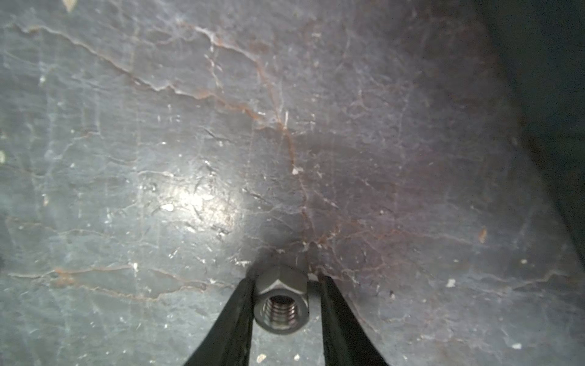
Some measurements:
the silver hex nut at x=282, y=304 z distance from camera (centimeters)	9.5
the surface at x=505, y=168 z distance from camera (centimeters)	8.2
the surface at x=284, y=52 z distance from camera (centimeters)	7.4
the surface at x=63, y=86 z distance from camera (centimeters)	7.8
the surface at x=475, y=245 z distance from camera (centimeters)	9.0
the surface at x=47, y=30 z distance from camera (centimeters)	7.4
